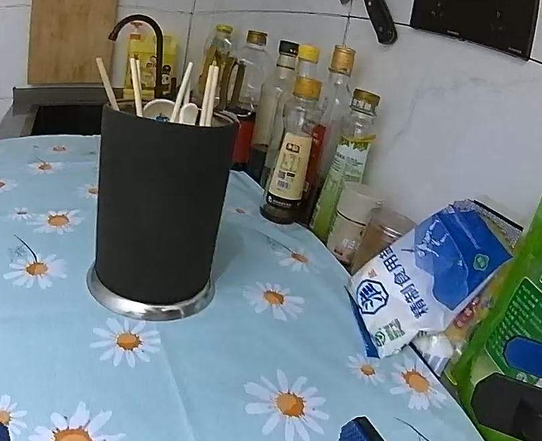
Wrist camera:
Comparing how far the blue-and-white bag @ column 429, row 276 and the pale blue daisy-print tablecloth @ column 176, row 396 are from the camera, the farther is the blue-and-white bag.
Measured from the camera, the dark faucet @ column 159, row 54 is one hundred seven centimetres away.
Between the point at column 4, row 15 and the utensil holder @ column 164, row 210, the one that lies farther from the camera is the point at column 4, row 15.
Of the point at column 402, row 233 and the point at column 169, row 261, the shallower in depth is the point at column 169, row 261.
